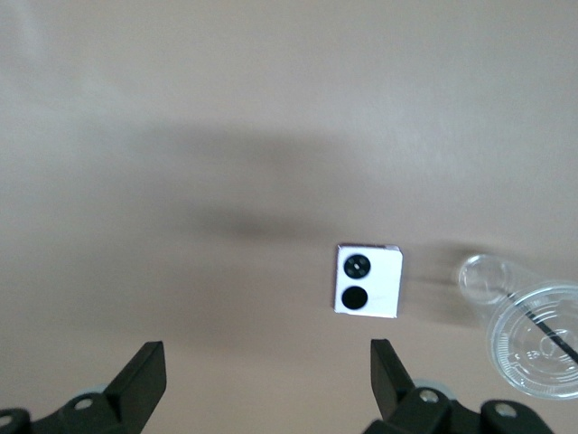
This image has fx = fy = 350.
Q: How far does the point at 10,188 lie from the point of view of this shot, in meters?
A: 0.466 m.
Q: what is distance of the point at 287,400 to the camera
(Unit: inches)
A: 18.8 in.
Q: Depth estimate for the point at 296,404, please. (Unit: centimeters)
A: 47.7 cm.
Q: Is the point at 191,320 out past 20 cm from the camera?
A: Yes.
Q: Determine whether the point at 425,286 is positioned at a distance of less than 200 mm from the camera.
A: No.
